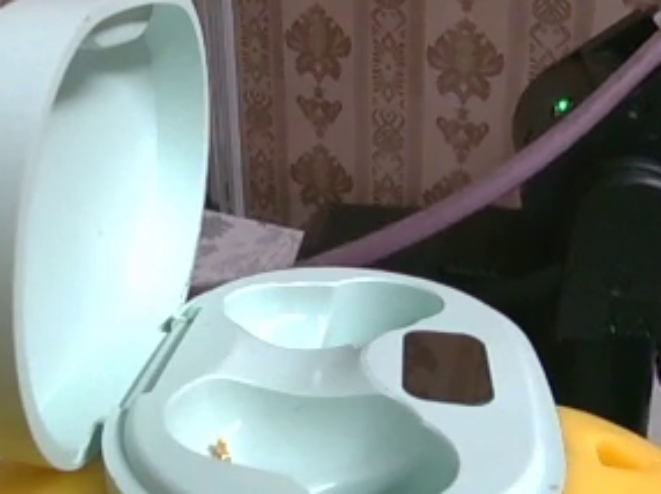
Measure the straight-line distance from the spot at pixel <114, 356> to the charging case at <329, 451>. Give it in mm.

24

Quick one: depth of the spot at pixel <202, 301> in mm?

103

Give the 3D distance separating the spot at pixel <652, 347> and the spot at pixel <139, 1>. Give it in mm.

254

how about the charging case at <329, 451>, is it farther than 50 mm from the camera

yes

Which sits closer to the camera, the spot at pixel <114, 356> or the spot at pixel <320, 51>, in this frame?

spot at pixel <114, 356>

Which is nearer in depth, the spot at pixel <652, 347> or the spot at pixel <123, 296>?

spot at pixel <123, 296>

Work out how far the spot at pixel <202, 301> is from the spot at pixel <322, 469>. Give it in mm.

29

